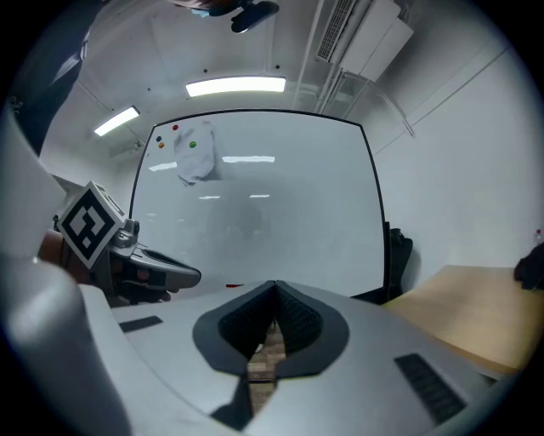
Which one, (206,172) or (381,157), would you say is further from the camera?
(381,157)

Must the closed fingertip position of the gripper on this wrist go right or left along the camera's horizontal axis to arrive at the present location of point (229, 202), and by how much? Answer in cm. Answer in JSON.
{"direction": "left", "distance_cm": 16.1}

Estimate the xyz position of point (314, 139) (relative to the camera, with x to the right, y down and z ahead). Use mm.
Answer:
(195, -376, 536)

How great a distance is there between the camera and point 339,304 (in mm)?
66

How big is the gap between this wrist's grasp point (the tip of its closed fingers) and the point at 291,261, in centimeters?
36.9

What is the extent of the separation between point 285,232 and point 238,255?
190 millimetres

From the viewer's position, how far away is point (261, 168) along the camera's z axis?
1.623ft

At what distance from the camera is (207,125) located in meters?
0.48

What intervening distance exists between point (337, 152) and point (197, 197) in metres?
0.65

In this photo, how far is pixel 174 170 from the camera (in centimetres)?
46.5

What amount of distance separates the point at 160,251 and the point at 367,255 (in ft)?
2.88

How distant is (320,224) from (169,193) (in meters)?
0.64

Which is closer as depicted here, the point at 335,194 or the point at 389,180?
the point at 335,194

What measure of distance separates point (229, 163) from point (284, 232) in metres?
0.35

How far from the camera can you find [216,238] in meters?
0.45

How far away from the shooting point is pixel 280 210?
47.7cm

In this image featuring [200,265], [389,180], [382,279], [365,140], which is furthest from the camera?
[389,180]

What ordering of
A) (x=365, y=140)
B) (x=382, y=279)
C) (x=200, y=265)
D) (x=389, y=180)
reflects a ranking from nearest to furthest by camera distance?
(x=200, y=265) < (x=382, y=279) < (x=365, y=140) < (x=389, y=180)

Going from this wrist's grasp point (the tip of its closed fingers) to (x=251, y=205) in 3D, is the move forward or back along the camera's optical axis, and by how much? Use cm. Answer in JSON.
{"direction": "forward", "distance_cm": 36.5}

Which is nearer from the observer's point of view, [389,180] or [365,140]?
[365,140]

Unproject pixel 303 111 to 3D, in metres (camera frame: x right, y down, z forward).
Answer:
(0.155, -0.567, 0.559)

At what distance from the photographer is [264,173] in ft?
1.62

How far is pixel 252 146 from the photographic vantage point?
0.51 m

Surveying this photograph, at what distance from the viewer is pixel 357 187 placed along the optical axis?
0.52 m

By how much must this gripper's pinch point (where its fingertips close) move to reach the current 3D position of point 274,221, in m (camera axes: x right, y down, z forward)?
(0.012, -0.042, 0.363)

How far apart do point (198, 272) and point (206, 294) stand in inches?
13.42

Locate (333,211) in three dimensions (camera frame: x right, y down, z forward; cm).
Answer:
(24.3, -2.9, 49.3)
